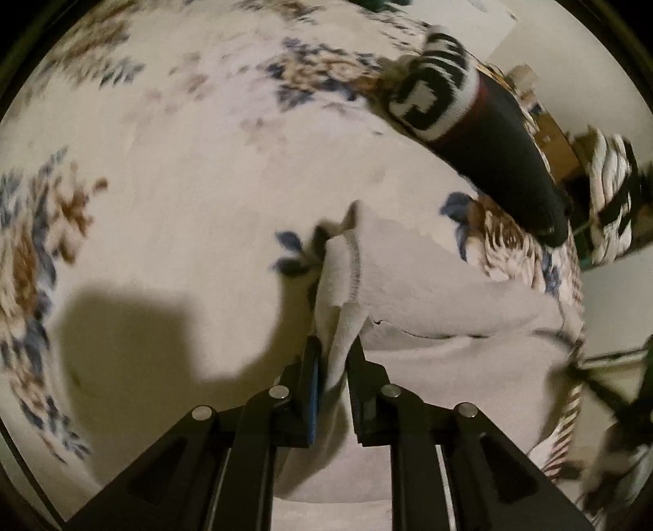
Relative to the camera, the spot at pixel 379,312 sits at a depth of 155 millimetres.
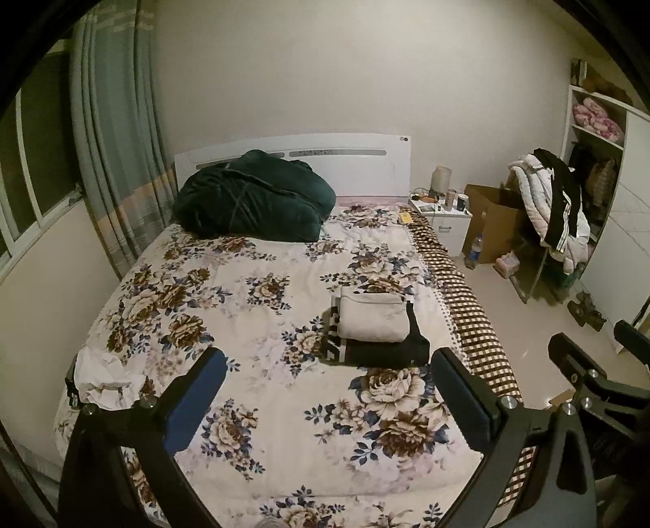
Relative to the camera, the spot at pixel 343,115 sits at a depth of 1532 millimetres.
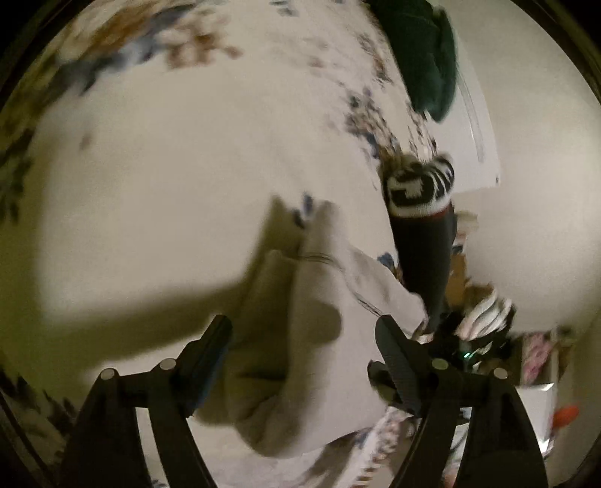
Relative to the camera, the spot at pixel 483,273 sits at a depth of 1877 millimetres.
